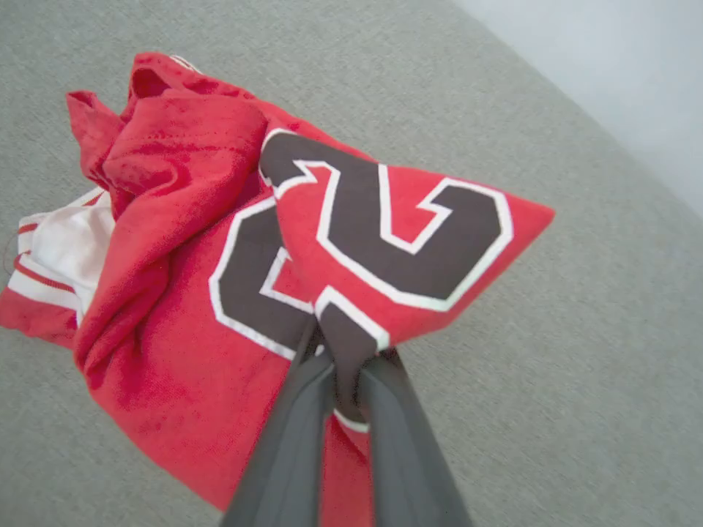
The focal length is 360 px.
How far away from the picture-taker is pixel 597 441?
222 millimetres

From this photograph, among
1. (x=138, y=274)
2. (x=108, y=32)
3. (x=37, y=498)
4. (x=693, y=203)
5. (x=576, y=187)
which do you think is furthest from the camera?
(x=693, y=203)

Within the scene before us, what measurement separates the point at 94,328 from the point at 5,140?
161 mm

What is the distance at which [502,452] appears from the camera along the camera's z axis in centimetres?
20.8

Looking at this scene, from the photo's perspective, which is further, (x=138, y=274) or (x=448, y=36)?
(x=448, y=36)

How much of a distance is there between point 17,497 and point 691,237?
489mm

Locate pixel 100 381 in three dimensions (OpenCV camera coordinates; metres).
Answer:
(-0.090, 0.043, 0.127)

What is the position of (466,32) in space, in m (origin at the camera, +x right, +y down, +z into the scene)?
(0.093, -0.187, 0.288)

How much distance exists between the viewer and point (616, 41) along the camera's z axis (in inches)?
13.23

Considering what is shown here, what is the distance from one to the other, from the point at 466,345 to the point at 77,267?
20.6cm

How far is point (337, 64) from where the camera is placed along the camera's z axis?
250mm

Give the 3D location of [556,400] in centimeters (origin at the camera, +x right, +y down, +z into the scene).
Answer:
(12.7, 8.4, 22.2)

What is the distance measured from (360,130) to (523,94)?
14.8 cm

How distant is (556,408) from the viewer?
0.221 metres

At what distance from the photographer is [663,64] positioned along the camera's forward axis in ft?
1.071

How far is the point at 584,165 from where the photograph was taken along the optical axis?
0.281m

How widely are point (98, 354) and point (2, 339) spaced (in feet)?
0.376

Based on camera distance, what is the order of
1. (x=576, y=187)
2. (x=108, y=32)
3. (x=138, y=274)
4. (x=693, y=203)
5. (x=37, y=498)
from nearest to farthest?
(x=138, y=274)
(x=37, y=498)
(x=108, y=32)
(x=576, y=187)
(x=693, y=203)

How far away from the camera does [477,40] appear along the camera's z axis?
0.944 ft

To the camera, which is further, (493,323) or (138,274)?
(493,323)

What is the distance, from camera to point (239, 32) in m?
0.239

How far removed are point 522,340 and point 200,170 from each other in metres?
0.205

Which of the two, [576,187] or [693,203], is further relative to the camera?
[693,203]
